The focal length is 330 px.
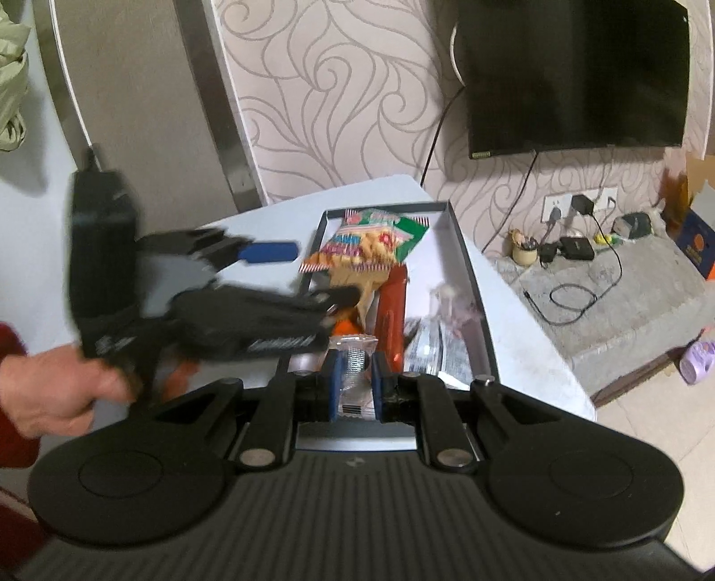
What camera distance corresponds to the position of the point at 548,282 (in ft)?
2.70

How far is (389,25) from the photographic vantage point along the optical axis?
1.701 feet

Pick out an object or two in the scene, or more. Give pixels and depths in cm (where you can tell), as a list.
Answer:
- white table (514, 313): 31.5 cm
- small clear-wrapped snack (353, 358)
- box (465, 268): 33.9 cm
- low stone bench (626, 286): 74.0 cm
- wall TV (572, 76): 53.1 cm
- purple slipper (695, 360)

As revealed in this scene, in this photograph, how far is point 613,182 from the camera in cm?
81.2

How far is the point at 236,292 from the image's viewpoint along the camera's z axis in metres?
0.17

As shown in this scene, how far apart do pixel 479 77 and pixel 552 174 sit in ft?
1.31

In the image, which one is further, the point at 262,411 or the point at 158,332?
the point at 158,332

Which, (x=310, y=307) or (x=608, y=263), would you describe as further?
(x=608, y=263)

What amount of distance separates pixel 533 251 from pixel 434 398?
3.026 ft

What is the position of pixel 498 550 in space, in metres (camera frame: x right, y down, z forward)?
(0.020, 0.038, 0.032)

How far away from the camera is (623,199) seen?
2.809 feet

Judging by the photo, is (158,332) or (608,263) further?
(608,263)

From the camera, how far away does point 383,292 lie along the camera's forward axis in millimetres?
295

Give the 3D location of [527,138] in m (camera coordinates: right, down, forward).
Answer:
(0.377, -0.316, 0.624)

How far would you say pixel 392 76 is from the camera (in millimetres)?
590

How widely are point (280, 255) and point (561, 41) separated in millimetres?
734

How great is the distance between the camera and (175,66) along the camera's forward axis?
455mm

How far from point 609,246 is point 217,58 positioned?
117.6 cm
